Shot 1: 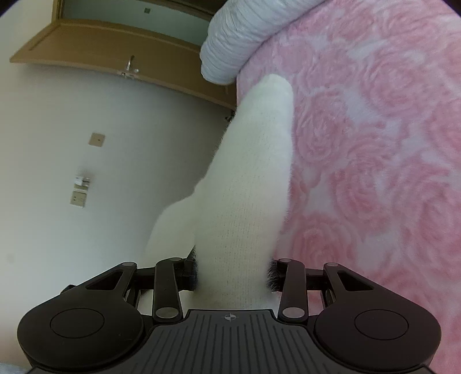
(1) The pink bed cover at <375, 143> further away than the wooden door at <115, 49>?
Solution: no
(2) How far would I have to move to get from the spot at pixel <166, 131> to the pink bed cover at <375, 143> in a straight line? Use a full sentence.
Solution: The Euclidean distance from the spot at pixel <166, 131> to the pink bed cover at <375, 143> measures 52.3 inches.
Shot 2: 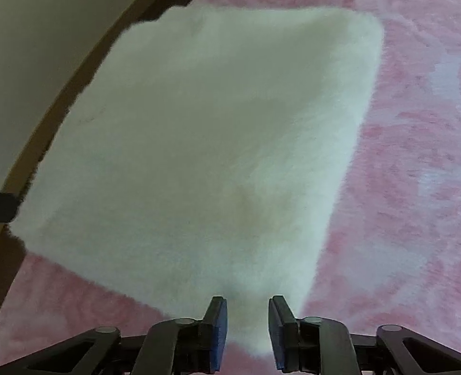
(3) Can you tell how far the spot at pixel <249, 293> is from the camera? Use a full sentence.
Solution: The distance between the lens and the spot at pixel <249, 293> is 8.2 inches.
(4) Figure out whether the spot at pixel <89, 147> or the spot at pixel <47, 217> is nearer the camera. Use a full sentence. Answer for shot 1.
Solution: Of the two, the spot at pixel <47, 217> and the spot at pixel <89, 147>, the one nearest the camera is the spot at pixel <47, 217>.
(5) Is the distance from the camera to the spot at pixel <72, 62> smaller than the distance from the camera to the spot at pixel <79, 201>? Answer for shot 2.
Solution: no
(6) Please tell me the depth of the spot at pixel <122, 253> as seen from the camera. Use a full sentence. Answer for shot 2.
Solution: The distance between the lens and the spot at pixel <122, 253> is 9.0 inches.
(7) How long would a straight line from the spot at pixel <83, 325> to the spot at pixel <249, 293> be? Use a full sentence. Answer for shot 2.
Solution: The spot at pixel <83, 325> and the spot at pixel <249, 293> sit about 5.4 inches from each other.
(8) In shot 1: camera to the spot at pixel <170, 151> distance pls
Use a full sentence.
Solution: The spot at pixel <170, 151> appears at a camera distance of 51.9 inches.
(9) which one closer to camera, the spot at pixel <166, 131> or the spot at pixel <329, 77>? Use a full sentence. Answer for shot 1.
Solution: Of the two, the spot at pixel <166, 131> and the spot at pixel <329, 77>, the one nearest the camera is the spot at pixel <329, 77>.
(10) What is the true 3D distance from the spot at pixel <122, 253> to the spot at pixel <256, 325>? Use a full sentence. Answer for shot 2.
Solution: Between the spot at pixel <122, 253> and the spot at pixel <256, 325>, the distance is 3.9 inches.
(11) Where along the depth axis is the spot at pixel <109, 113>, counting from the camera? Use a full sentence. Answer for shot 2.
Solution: The spot at pixel <109, 113> sits 10.8 inches from the camera.
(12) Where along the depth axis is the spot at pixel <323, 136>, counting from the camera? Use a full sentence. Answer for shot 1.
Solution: From the look of it, the spot at pixel <323, 136> is 12.1 inches from the camera.
